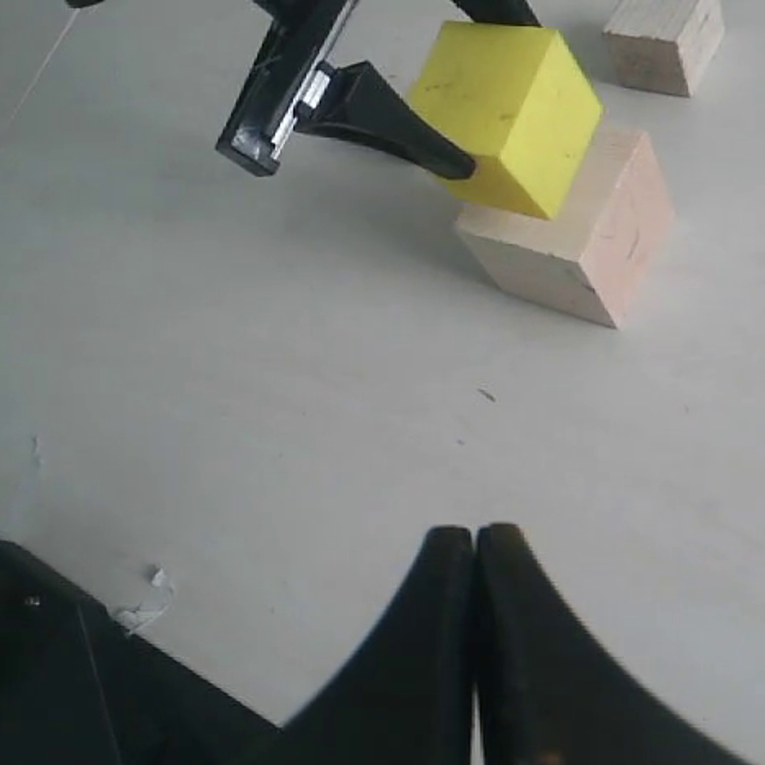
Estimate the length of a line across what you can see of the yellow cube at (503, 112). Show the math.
Actual size ≈ 8.1 cm
Endpoints: (421, 75), (585, 149)
Apparent size = √((585 - 421)² + (149 - 75)²) = 180 px
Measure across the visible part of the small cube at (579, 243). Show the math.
Actual size ≈ 10.6 cm
Endpoints: (503, 289), (665, 193)
Apparent size = √((665 - 503)² + (289 - 193)²) = 188 px
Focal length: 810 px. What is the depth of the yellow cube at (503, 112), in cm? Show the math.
Depth = focal length × actual size / apparent size = 810 × 8.1 / 180 = 36.5 cm
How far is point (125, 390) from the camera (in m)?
0.607
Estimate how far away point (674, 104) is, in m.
0.505
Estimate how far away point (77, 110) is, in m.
0.781
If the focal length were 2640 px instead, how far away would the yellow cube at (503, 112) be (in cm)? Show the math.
Depth = focal length × actual size / apparent size = 2640 × 8.1 / 180 = 118.8 cm
